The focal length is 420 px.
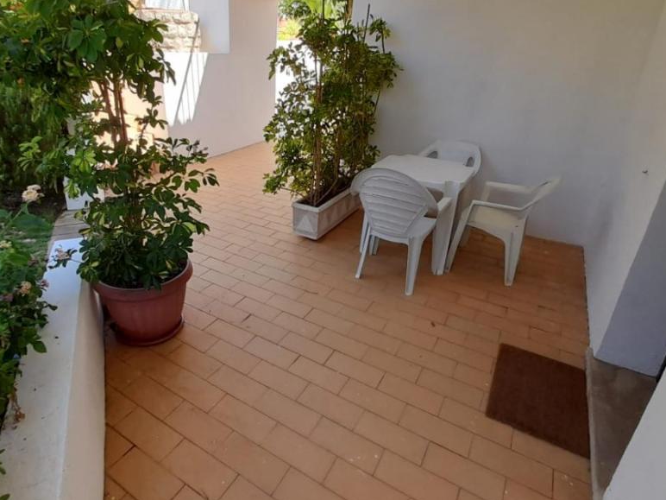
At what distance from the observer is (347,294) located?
290 centimetres

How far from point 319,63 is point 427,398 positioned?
2.58 meters

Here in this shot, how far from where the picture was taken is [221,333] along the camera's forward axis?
240 cm

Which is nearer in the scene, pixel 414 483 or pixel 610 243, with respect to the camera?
pixel 414 483

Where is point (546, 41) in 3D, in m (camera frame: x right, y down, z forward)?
(1.62, -1.63, 3.37)

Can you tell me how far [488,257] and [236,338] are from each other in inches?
86.1

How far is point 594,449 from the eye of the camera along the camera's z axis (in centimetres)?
196

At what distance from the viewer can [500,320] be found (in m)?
2.80

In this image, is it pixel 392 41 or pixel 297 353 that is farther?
pixel 392 41

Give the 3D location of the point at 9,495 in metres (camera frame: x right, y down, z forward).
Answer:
(-0.80, 0.60, 0.97)

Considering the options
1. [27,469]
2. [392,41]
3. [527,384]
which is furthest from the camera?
[392,41]

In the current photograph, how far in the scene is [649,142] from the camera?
2547 mm

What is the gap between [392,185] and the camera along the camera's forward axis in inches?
106

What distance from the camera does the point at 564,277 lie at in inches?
133

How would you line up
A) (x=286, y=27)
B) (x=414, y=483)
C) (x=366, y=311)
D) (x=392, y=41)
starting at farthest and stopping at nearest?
(x=286, y=27) → (x=392, y=41) → (x=366, y=311) → (x=414, y=483)

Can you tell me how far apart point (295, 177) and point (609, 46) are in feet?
8.24

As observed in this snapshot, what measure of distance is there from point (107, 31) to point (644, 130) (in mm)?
2994

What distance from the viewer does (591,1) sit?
3170mm

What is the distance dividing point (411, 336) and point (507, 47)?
8.29 feet

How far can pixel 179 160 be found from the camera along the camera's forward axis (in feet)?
6.12

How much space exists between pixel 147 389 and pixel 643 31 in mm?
3945

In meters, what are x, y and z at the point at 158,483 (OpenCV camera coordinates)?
(-0.69, 0.90, 1.61)

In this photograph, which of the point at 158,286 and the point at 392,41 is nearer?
the point at 158,286
